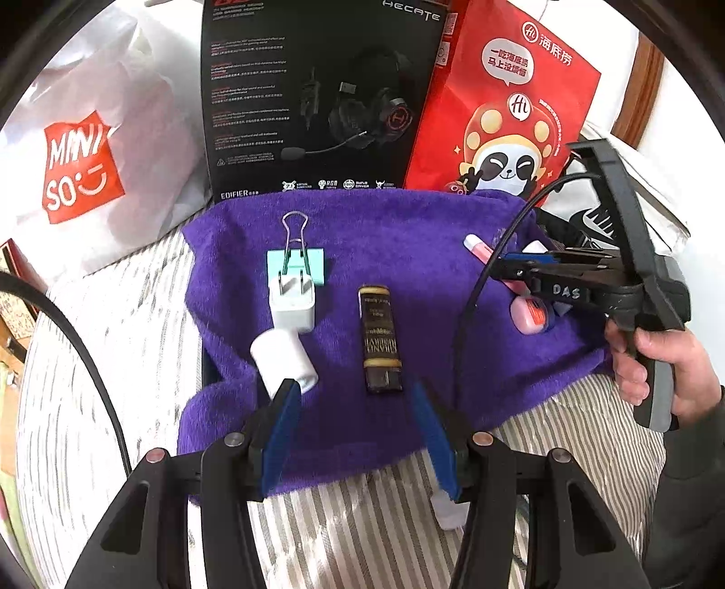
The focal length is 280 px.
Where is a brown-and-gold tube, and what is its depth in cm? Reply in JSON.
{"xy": [381, 345], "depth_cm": 16.9}
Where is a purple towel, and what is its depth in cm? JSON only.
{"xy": [399, 236], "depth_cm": 24.9}
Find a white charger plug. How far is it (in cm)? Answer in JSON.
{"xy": [292, 306], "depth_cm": 15.6}
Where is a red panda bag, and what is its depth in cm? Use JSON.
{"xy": [508, 113], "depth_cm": 20.5}
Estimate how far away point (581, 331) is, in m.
0.210
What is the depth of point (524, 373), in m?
0.182
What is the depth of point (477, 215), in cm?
27.0
